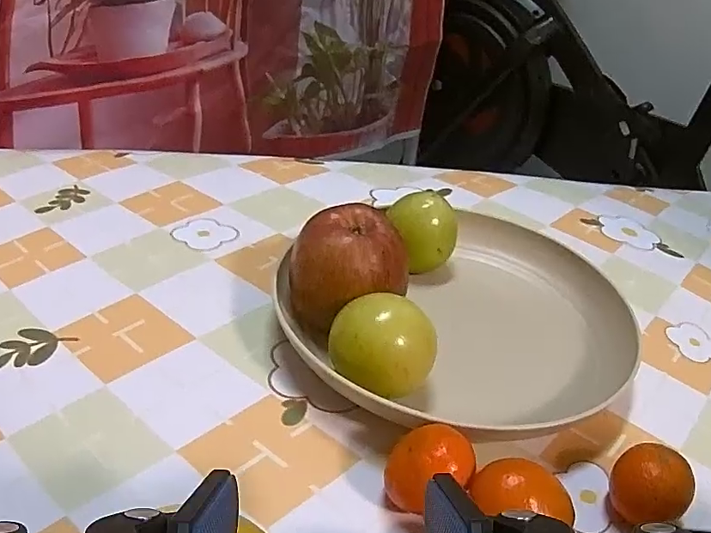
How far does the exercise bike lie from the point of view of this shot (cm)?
134.9
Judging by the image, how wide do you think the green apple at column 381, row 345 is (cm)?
4.7
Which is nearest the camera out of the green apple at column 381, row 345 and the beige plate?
green apple
